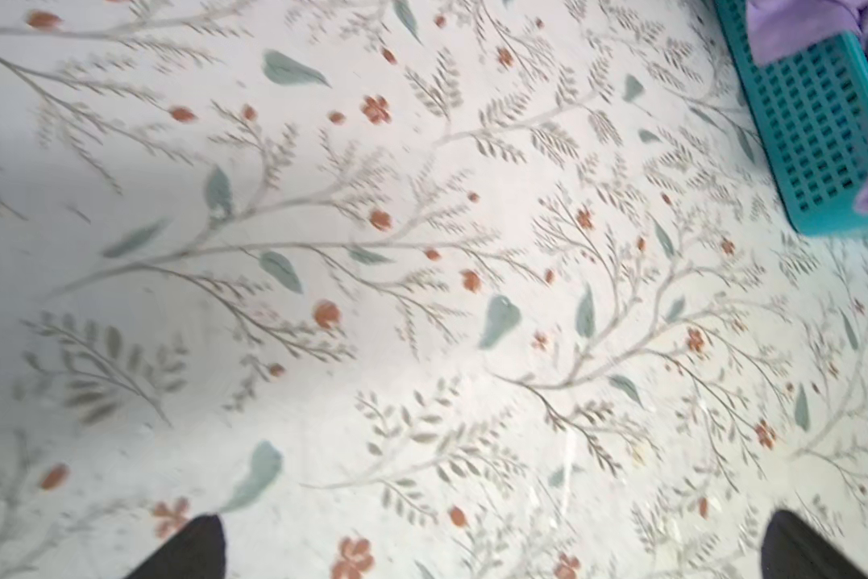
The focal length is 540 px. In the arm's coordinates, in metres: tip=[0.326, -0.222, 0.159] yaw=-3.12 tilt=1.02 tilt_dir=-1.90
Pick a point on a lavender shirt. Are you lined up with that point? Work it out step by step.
Lavender shirt: pixel (795, 2)
Where the gripper would land if it went straight down: (299, 536)
Gap right in the picture ≈ 0.291 m
Gap up in the picture ≈ 0.326 m
Picture right, in the arm's axes = (cos(yaw), sin(yaw)) = (cos(-3.12), sin(-3.12)) = (-1.000, -0.022)
Picture up, in the arm's axes = (-sin(yaw), cos(yaw)) = (0.022, -1.000)
Move = gap right * picture right + gap up * picture up = 0.291 * (-1.000, -0.022) + 0.326 * (0.022, -1.000) = (-0.284, -0.332) m
Target = tip + move = (0.326, -0.222) + (-0.284, -0.332) = (0.042, -0.554) m
Length of the move = sqrt((-0.284)^2 + (-0.332)^2) = 0.437 m
Lined up (within 0.02 m)? 0.437 >= 0.02, so no
